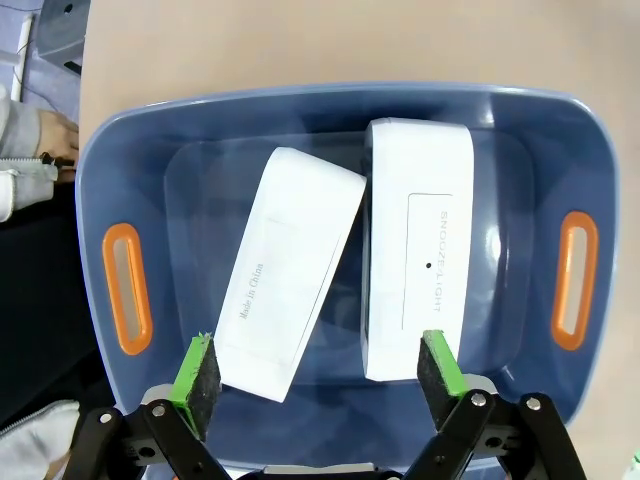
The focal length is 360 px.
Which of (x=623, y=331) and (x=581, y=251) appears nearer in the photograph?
(x=581, y=251)

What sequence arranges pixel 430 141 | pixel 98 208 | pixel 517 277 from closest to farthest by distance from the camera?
pixel 430 141
pixel 98 208
pixel 517 277

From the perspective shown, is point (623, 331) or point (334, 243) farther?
point (623, 331)

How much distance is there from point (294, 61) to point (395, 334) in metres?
0.190

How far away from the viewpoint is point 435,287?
170 mm

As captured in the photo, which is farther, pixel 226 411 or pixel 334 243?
pixel 226 411

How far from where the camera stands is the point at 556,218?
0.194 m

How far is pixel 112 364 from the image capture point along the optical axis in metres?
0.188

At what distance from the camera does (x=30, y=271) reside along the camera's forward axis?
278mm

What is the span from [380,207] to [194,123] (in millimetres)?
111

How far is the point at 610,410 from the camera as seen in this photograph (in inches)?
10.37

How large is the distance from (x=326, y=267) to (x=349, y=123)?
90 millimetres

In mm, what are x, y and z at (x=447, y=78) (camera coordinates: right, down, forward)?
(89, -116, 224)

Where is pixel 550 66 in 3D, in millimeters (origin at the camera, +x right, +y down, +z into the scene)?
(177, -137, 214)

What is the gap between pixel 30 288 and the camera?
277mm

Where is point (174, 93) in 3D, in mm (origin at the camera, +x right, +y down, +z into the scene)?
(-110, -115, 243)

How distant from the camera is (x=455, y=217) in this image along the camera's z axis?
0.536 ft

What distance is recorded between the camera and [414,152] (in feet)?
0.519

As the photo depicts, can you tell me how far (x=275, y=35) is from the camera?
0.750 ft

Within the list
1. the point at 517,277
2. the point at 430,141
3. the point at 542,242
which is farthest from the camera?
the point at 517,277

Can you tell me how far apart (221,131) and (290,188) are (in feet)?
0.264

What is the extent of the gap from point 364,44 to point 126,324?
24.6 centimetres
